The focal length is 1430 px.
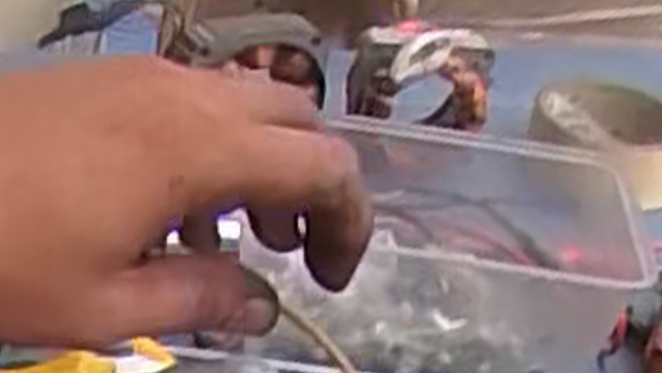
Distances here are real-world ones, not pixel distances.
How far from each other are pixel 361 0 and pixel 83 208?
0.59 m

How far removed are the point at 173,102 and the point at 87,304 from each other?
60mm

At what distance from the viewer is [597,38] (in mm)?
1023

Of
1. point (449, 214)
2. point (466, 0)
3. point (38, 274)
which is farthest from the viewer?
point (466, 0)

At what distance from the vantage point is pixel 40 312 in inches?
14.86

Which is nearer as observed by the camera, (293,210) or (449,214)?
(293,210)

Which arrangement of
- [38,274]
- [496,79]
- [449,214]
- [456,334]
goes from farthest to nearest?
1. [496,79]
2. [449,214]
3. [456,334]
4. [38,274]

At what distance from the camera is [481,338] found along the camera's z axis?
0.58 m

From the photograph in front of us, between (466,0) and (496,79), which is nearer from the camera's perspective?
(496,79)

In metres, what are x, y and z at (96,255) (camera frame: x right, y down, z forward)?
(-0.060, 0.018, 0.365)

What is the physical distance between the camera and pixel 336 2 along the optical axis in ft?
3.05

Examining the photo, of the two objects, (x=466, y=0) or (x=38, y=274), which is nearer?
(x=38, y=274)

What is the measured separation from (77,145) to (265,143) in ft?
0.17

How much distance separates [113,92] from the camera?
1.196 ft

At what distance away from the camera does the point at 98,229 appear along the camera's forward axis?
35.9 cm

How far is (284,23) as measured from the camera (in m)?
0.73

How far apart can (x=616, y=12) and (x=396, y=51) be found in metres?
0.34

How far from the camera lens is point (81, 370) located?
0.51 m

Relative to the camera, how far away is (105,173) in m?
0.35

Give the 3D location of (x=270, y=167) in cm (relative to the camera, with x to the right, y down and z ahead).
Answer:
(-1.6, -0.5, 37.2)

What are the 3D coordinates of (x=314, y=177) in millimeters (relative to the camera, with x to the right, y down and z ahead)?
(-5, -2, 378)

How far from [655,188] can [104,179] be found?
47.2 cm

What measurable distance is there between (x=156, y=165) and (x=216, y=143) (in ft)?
0.06
